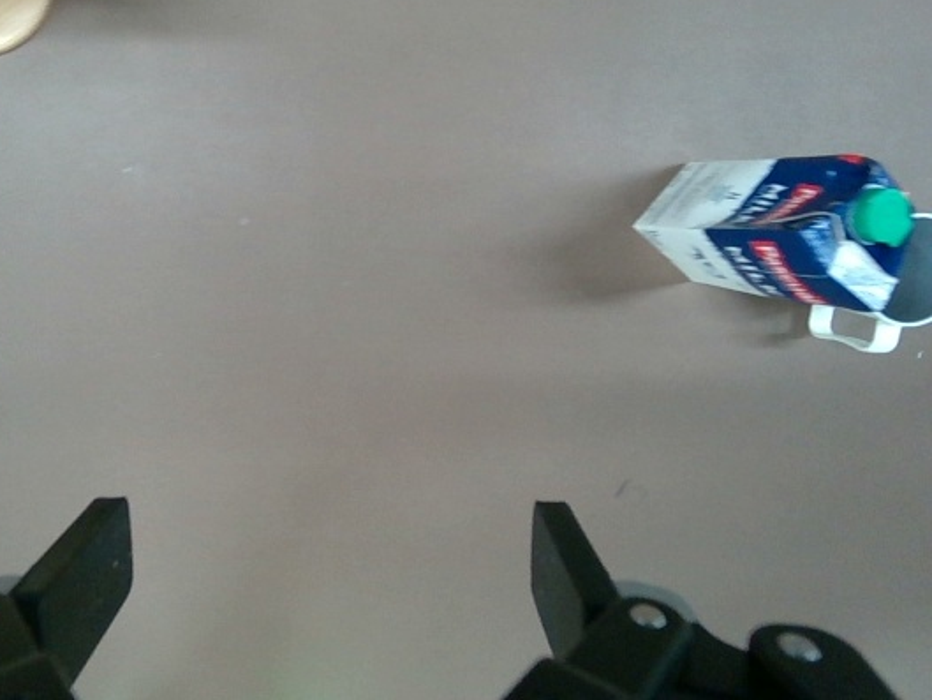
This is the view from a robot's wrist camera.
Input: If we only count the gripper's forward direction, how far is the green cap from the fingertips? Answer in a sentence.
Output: Depth-wise, along the approach, the green cap lies in front of the fingers by 23.0cm.
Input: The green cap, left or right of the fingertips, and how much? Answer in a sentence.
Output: I need to move sideways to line up with the green cap, and the move is 29.8cm right.
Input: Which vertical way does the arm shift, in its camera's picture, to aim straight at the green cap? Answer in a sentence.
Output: Aiming the end effector at the green cap requires, in the camera image, a move up.
